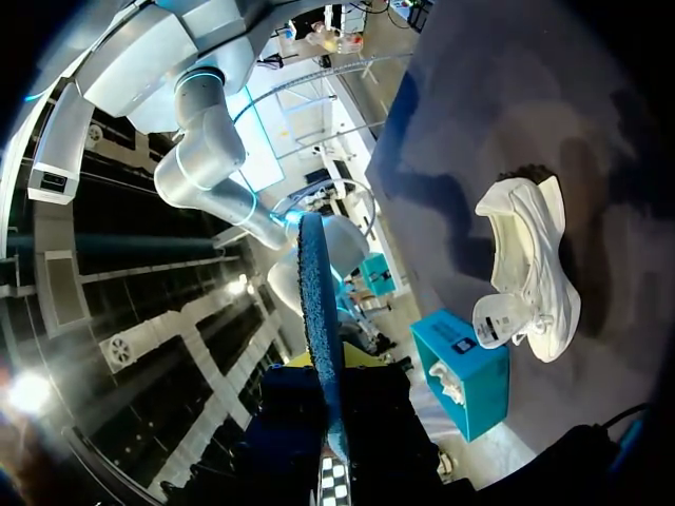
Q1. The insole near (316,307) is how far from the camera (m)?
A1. 0.069 meters

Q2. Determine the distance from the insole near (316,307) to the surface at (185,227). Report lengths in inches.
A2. 269.5 inches

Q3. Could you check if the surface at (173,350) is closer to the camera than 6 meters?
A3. Yes

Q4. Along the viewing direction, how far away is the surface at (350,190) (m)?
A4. 4.081 meters

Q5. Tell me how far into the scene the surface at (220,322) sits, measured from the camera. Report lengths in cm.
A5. 517.4 centimeters

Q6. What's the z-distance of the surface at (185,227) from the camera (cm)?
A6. 530.6 centimeters

